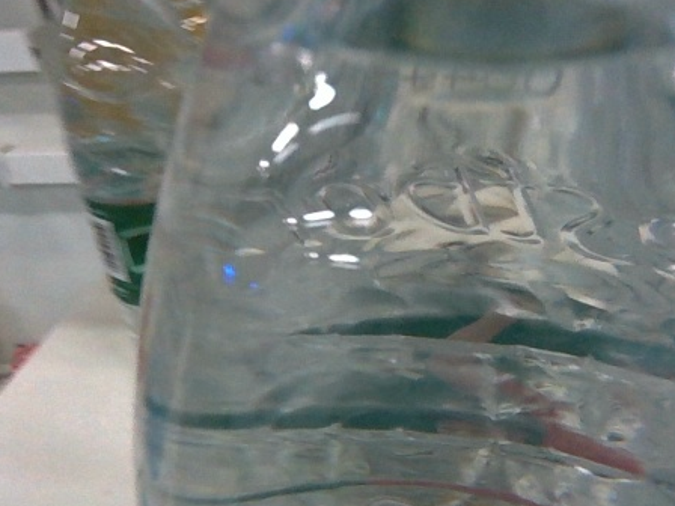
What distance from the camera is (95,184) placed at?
0.838 ft

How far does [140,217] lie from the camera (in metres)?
0.257

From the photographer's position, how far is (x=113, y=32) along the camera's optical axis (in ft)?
0.785

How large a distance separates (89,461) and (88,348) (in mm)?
91

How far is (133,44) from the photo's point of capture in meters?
0.241

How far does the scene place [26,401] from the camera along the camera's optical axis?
33.1 cm

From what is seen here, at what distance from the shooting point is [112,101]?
24.3cm

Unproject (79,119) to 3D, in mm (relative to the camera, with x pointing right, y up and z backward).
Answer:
(-102, 53, -247)

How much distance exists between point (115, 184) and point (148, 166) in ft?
0.054

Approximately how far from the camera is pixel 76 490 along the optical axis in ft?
0.901

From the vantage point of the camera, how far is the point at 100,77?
24.2 centimetres

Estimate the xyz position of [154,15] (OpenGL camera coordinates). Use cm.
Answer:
(-7.0, 9.1, -24.0)

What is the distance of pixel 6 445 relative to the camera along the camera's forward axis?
0.304 meters

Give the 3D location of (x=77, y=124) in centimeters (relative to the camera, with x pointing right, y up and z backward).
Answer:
(-10.3, 5.1, -24.8)
